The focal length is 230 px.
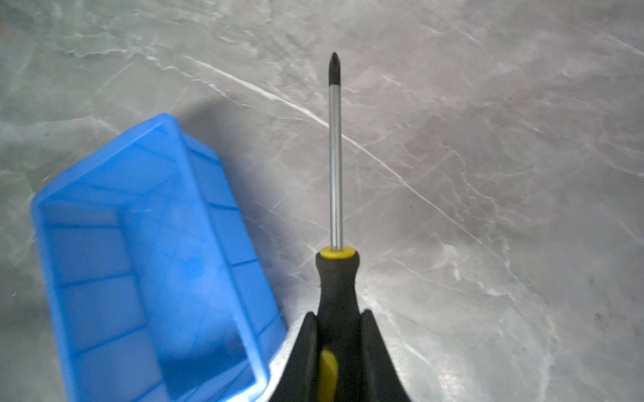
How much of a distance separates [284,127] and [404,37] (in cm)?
13.8

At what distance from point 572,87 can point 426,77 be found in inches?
4.51

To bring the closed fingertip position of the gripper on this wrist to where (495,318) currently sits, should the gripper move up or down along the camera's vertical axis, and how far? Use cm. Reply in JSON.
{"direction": "down", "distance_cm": 3.7}

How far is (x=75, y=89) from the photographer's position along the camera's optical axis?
27.1 cm

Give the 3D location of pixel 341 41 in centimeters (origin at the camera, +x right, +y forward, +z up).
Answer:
(1.1, 22.3, 14.1)

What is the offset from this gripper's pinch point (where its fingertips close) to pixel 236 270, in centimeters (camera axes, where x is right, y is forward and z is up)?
(-6.5, 6.3, 0.0)

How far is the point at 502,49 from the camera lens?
198 mm

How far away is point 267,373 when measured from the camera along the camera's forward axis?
0.135 meters

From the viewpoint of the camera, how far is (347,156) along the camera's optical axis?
20.5 centimetres

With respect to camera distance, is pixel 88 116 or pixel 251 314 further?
pixel 88 116

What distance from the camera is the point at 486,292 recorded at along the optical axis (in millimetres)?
173

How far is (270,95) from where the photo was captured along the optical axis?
0.742 ft

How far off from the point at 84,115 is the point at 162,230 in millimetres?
177

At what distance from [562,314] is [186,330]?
11.88 inches

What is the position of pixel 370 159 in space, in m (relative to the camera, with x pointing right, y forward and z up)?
(0.035, 0.201, 0.029)

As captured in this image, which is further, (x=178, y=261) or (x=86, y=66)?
(x=86, y=66)

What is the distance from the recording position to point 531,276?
6.70 inches

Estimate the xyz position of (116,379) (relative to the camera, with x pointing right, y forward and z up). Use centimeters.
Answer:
(-15.9, 16.8, -12.9)

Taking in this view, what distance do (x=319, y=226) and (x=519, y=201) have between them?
162 millimetres

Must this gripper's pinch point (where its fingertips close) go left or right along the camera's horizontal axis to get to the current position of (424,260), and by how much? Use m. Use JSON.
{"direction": "right", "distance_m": 0.077}

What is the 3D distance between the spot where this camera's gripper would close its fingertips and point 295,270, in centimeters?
10.7

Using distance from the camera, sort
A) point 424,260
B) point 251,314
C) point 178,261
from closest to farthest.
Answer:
1. point 251,314
2. point 424,260
3. point 178,261

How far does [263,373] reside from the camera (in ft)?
0.439

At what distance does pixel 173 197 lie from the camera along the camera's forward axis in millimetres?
222

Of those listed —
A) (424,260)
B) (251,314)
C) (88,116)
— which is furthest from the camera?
(88,116)

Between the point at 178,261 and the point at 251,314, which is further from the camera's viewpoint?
the point at 178,261

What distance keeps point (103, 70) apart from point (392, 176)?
0.355 metres
